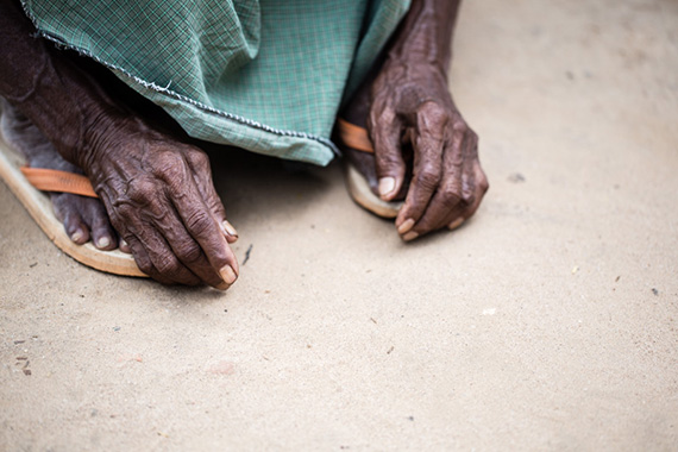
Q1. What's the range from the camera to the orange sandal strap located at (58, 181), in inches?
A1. It's about 27.5 inches away.

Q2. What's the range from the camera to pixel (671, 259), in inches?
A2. It's about 27.4 inches away.

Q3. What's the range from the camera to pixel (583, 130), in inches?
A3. It's about 33.3 inches away.

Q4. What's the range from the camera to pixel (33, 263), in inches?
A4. It's about 26.5 inches away.

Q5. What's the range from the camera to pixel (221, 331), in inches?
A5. It's about 25.1 inches away.

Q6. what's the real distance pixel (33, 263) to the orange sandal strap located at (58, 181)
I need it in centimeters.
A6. Around 7.1 centimeters, point to point.

